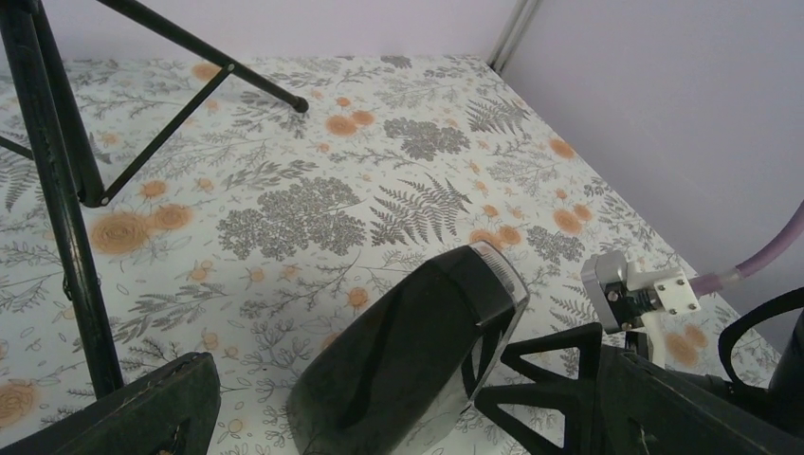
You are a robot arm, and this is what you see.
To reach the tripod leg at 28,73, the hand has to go left.
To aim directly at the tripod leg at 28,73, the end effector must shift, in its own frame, up.
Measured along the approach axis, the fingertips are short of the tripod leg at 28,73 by 14.1 centimeters.
